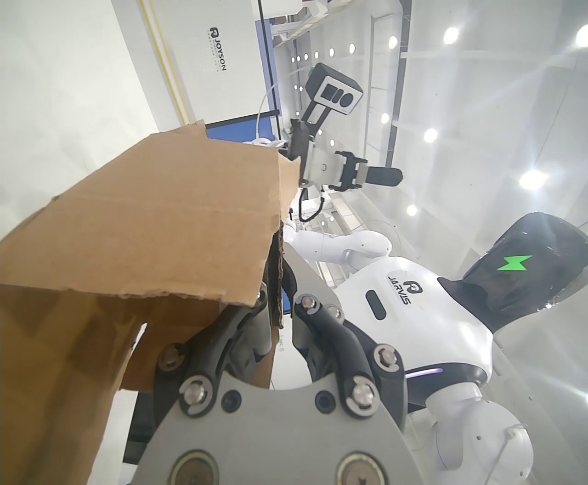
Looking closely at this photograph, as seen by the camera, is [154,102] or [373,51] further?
[373,51]

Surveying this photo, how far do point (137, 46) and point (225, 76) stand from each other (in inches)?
36.00

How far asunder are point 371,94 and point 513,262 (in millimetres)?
6298

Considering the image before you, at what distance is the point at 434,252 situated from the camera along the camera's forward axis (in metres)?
4.678

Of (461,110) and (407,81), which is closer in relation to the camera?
(461,110)

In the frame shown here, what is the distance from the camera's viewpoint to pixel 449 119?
3735 mm

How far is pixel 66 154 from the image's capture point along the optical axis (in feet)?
0.928

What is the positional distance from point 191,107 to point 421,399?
3251 millimetres

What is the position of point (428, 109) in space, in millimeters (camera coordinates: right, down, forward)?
(2840, -2630, 4041)

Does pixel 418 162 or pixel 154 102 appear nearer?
pixel 154 102

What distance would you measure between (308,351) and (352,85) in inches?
11.99

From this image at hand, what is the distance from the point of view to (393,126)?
491.1 cm

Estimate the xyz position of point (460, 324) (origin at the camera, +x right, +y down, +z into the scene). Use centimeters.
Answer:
(32.9, 14.1, 38.6)

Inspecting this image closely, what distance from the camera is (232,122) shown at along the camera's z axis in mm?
2730

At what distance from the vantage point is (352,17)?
4875 millimetres

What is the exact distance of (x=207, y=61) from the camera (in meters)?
2.309

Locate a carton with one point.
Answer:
[151, 221]

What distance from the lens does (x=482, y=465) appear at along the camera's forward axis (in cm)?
25.3
